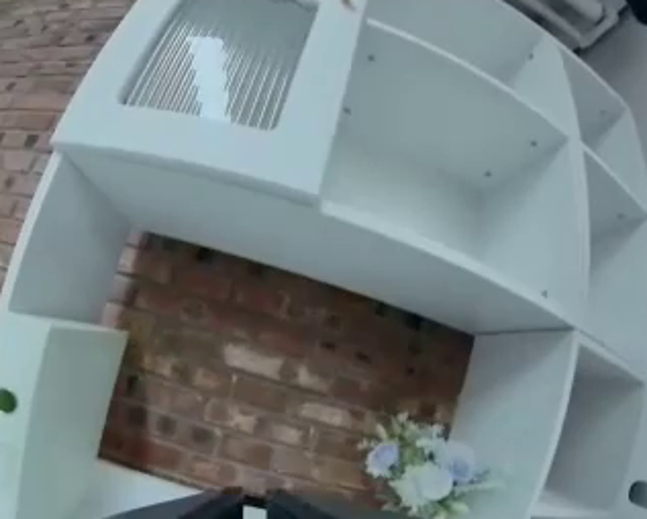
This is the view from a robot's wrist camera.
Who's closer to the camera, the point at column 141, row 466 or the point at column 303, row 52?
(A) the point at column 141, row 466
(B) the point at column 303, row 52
(B)
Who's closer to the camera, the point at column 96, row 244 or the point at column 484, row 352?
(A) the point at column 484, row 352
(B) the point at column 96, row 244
(B)
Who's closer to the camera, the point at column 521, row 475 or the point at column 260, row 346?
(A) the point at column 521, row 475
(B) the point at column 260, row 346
(A)
